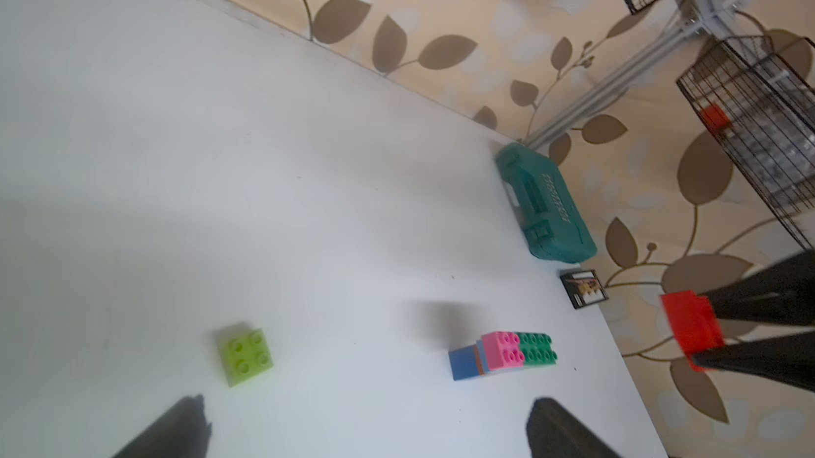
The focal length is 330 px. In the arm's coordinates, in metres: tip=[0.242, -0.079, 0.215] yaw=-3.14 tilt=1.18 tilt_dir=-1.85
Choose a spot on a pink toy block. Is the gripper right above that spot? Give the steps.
Pink toy block: at (503, 353)
Spot straight below the gripper: (207, 452)
Error right in the image ≈ 0.231 m
Error up in the image ≈ 0.078 m
Image right, in the arm's axes = (cos(yaw), sin(yaw)) = (cos(-3.14), sin(-3.14)) = (-1.000, -0.002)
Image up, in the arm's axes = (-sin(yaw), cos(yaw)) = (0.002, -1.000)
Move = error right * image right + error up * image up = 0.231 * (-1.000, -0.002) + 0.078 * (0.002, -1.000) = (-0.231, -0.078) m
New position = tip + move = (0.242, -0.079) + (-0.231, -0.078) = (0.011, -0.157) m
Length of the move = sqrt((-0.231)^2 + (-0.078)^2) = 0.244 m
Lined up (within 0.02 m)? 0.244 >= 0.02, so no
